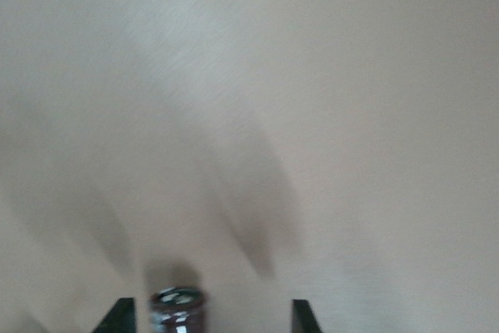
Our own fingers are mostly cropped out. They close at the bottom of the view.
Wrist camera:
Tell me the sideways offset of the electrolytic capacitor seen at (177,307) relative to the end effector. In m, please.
That's 0.017 meters left.

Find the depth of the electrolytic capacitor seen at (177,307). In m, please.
Approximately 0.166 meters.

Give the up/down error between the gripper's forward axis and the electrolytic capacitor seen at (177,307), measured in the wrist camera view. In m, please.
It's 0.007 meters up.

